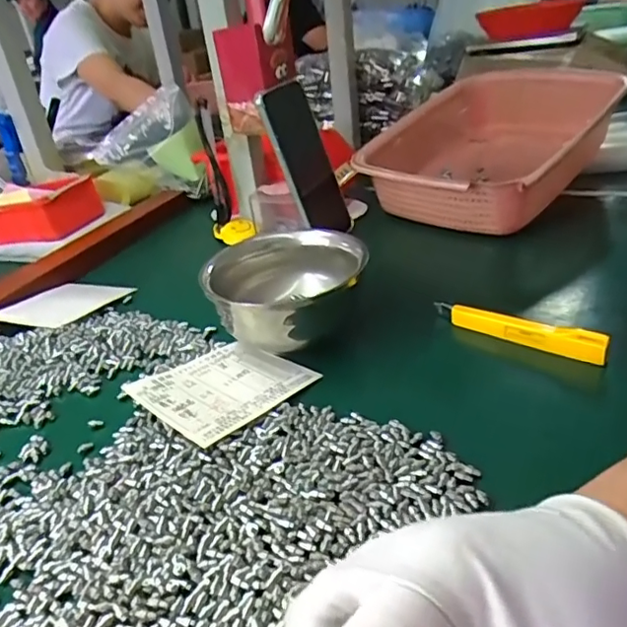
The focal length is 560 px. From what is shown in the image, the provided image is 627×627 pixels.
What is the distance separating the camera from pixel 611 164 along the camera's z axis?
678 millimetres

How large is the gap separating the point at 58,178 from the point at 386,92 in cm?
47.2

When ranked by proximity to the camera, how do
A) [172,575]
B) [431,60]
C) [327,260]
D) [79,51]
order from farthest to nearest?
[431,60]
[79,51]
[327,260]
[172,575]

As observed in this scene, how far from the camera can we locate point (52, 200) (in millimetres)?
643

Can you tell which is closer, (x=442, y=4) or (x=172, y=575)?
(x=172, y=575)

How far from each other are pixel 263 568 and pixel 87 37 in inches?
52.56

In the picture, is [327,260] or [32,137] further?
[32,137]

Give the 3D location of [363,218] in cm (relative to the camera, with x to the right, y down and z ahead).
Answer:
(5.8, -11.2, 66.2)

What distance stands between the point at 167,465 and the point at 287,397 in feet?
0.296

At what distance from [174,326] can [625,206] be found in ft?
1.610

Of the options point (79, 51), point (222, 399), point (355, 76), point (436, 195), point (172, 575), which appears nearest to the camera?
point (172, 575)

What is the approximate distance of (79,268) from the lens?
802 millimetres

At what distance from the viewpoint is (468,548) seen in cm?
15.8

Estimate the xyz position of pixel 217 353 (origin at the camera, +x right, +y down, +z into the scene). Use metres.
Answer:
(-0.075, 0.031, 0.441)

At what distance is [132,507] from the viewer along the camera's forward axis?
1.030 feet

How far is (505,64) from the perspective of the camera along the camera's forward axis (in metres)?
1.136

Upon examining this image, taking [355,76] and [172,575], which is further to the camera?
[355,76]

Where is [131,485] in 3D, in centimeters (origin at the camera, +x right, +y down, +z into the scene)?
(-10.6, 10.0, 32.9)

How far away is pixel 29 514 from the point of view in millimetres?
325

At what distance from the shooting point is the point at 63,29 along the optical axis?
1277mm

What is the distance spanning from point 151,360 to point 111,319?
7.8 cm

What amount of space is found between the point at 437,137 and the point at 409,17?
101.8cm

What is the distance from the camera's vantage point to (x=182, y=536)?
0.295m
